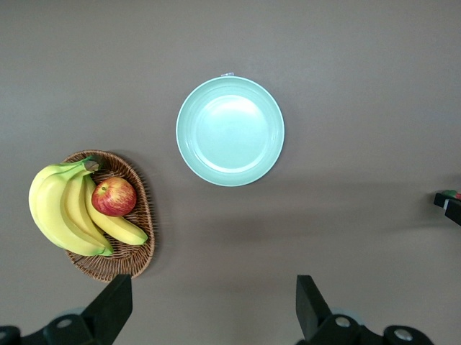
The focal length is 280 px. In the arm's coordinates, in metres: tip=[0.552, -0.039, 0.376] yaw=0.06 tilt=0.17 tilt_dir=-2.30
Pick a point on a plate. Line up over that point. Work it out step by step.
Plate: pixel (229, 123)
Spot straight below the gripper: (251, 167)
Offset right in the image ≈ -0.040 m
Offset up in the image ≈ 0.082 m
Image right, in the arm's axes = (cos(yaw), sin(yaw)) = (cos(0.06), sin(0.06)) = (0.998, 0.060)
Image up, in the arm's axes = (-sin(yaw), cos(yaw)) = (-0.060, 0.998)
Move = offset right × image right + offset up × image up = -0.040 × (0.998, 0.060) + 0.082 × (-0.060, 0.998) = (-0.045, 0.079) m
Target = tip + move = (0.552, -0.039) + (-0.045, 0.079) = (0.507, 0.040) m
Length of the move = √((-0.045)² + 0.079²) = 0.091 m
Lined up before the move (within 0.02 m)? 0.091 ≥ 0.02, so no
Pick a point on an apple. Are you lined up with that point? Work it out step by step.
Apple: pixel (114, 195)
Spot straight below the gripper: (251, 167)
Offset right in the image ≈ -0.243 m
Offset up in the image ≈ -0.042 m
Image right, in the arm's axes = (cos(yaw), sin(yaw)) = (cos(0.06), sin(0.06)) = (0.998, 0.060)
Image up, in the arm's axes = (-sin(yaw), cos(yaw)) = (-0.060, 0.998)
Move = offset right × image right + offset up × image up = -0.243 × (0.998, 0.060) + (-0.042) × (-0.060, 0.998) = (-0.240, -0.056) m
Target = tip + move = (0.552, -0.039) + (-0.240, -0.056) = (0.312, -0.095) m
Length of the move = √((-0.240)² + (-0.056)²) = 0.246 m
Lined up (within 0.02 m)? 0.246 ≥ 0.02, so no
